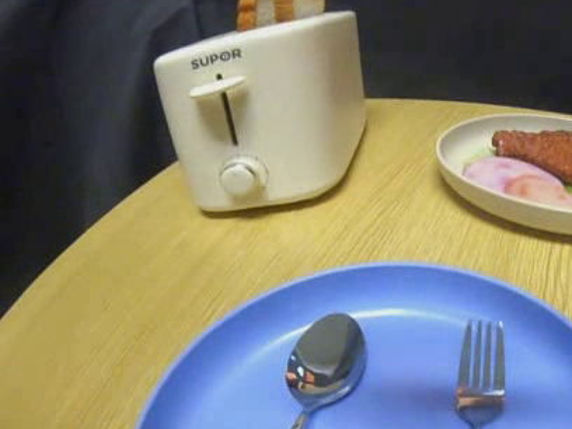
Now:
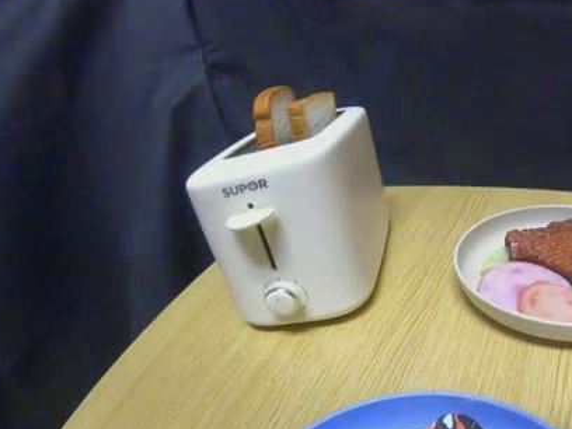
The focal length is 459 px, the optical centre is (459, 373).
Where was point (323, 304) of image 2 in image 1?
[284, 186]
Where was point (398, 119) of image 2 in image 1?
[390, 40]
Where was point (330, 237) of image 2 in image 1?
[301, 114]
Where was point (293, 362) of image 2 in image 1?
[244, 245]
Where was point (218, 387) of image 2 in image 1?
[155, 277]
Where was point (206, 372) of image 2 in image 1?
[146, 262]
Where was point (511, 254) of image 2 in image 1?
[498, 151]
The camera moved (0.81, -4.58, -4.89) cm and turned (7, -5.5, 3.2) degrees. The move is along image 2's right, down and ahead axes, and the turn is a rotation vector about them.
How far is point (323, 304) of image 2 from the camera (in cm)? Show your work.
Match in image 1: (284, 186)
Lens distortion: too large to triangulate
Depth by eye ≈ 37.1 cm
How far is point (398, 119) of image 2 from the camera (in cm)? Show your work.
Match in image 1: (390, 40)
Lens distortion: too large to triangulate
Depth by eye ≈ 65.4 cm
